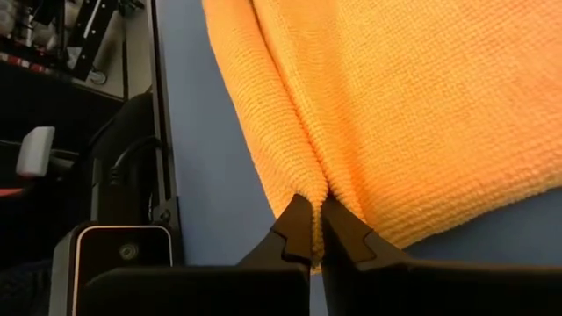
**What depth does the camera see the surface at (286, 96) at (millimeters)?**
123 millimeters

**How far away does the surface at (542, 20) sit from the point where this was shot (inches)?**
3.6 inches

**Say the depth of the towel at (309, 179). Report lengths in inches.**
4.1 inches

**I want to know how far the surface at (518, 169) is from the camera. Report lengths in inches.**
3.3 inches

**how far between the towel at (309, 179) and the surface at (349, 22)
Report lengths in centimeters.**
7.5 centimeters

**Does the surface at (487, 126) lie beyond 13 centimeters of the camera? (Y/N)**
N

